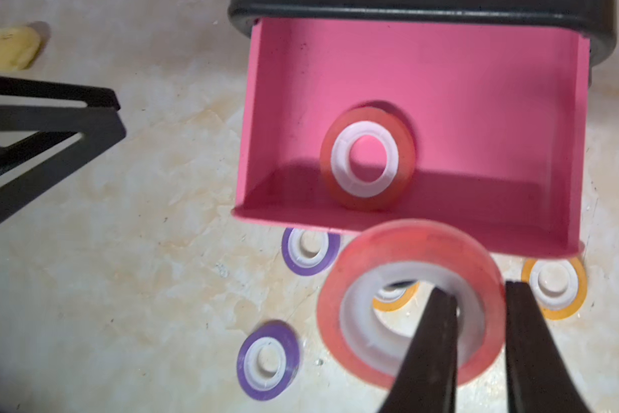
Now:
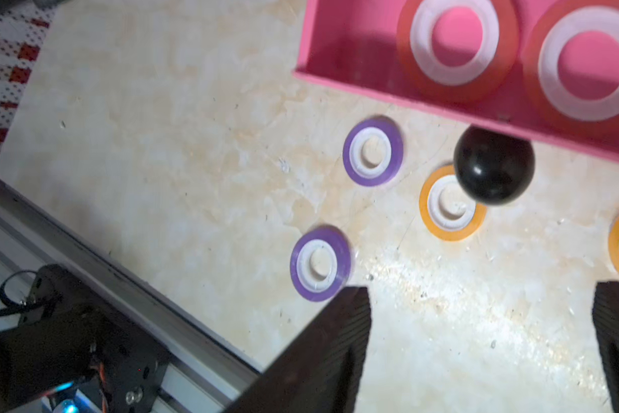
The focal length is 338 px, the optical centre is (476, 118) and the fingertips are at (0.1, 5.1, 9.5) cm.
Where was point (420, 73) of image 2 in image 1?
[342, 190]
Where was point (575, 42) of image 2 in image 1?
[453, 153]
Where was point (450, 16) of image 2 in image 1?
[361, 142]
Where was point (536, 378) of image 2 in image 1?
out of view
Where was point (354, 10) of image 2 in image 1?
[280, 147]
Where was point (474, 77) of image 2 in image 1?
[384, 188]
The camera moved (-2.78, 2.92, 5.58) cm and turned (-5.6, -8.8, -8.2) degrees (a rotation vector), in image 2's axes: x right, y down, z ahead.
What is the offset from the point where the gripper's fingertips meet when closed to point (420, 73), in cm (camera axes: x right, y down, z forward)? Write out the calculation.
Match in image 1: (342, 190)
Lens distortion: small, but non-square pixels can throw off triangulation
Depth by eye ≈ 15.5 cm
Right of the camera = (x - centre x) · depth / focal length = (420 - 476) · 15.5 / 338 = -2.6 cm
Down from the camera = (y - centre y) · depth / focal length = (73 - 118) · 15.5 / 338 = -2.1 cm
From the fingertips = (right, down, depth) - fingertips = (-2.6, -2.1, 15.5) - (0.1, 5.1, 9.5) = (-2.7, -7.2, 6.0) cm
Is that point where the fingertips would close? no
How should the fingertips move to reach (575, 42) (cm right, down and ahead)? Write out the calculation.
Match in image 1: (453, 153)
Lens distortion: small, but non-square pixels can throw off triangulation
Depth by eye ≈ 14.1 cm
Right of the camera ≈ 4.1 cm
Down from the camera ≈ -3.0 cm
From the fingertips = (right, down, depth) - fingertips = (4.1, -3.0, 14.1) - (0.1, 5.1, 9.5) = (4.0, -8.1, 4.6) cm
Is that point where the fingertips would close? no
